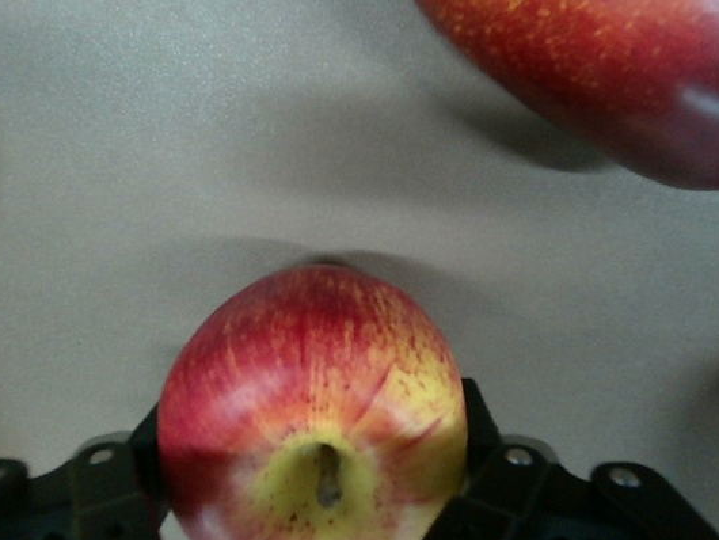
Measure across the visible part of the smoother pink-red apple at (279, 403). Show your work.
Real span ≈ 6.8 cm
Endpoints: (159, 403), (463, 403)
Apparent span = 463 − 159 = 304 px
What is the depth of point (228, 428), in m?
0.106
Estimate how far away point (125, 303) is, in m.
0.168
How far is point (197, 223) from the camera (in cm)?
16.1
